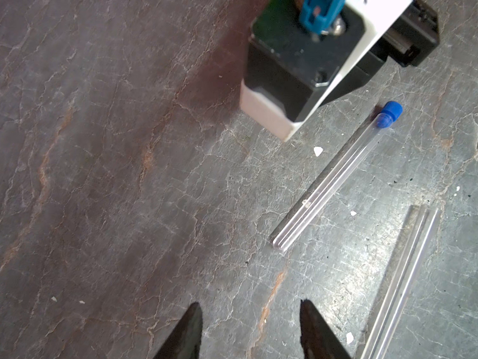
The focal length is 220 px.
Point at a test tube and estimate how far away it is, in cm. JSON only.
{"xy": [314, 202], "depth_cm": 20.3}
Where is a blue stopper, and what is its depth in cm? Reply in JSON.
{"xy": [392, 109], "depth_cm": 19.2}
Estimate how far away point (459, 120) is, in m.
0.202
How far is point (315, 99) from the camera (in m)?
0.083
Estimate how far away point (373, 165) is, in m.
0.203
